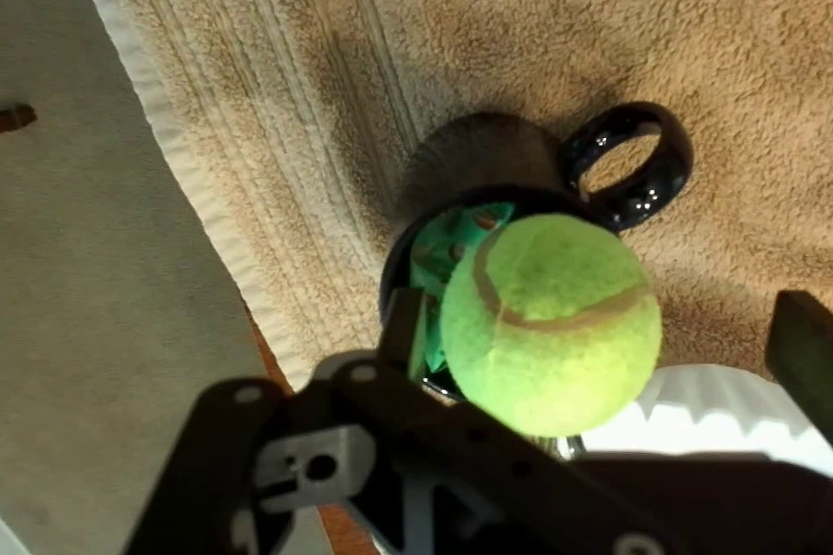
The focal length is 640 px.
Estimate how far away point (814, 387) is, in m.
0.14
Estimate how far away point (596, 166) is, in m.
0.28
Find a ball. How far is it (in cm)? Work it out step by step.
Position in the image: (554, 362)
Edges: (478, 244), (623, 407)
Size in the image = √((623 - 478)² + (407 - 244)²) = 218 px
Physical size ≈ 5.9 cm
Depth = focal length · physical size / size in the image = 640 · 5.9 / 218 = 17.3 cm
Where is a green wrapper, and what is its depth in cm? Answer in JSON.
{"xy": [435, 263], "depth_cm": 21.3}
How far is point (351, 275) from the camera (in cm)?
29.9
